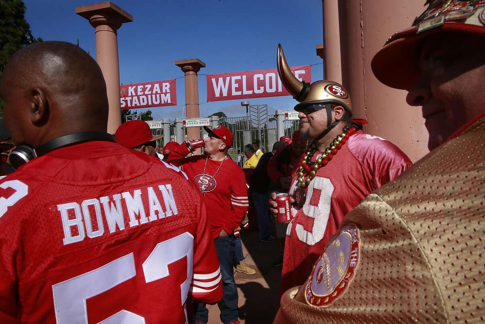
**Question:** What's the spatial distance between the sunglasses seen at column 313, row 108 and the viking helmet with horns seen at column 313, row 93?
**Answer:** ~0.07 m

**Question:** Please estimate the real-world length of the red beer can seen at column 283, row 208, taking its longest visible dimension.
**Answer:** ~0.11 m

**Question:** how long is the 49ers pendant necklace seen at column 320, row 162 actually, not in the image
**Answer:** ~0.40 m

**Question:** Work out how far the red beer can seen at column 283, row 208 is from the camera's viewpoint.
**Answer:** ~1.36 m

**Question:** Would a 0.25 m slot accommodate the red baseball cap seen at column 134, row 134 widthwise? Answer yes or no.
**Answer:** yes

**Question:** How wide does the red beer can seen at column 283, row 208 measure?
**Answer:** ~0.06 m

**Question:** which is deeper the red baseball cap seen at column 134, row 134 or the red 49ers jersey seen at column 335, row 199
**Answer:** the red baseball cap

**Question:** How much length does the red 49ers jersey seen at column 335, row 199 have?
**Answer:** ~0.66 m

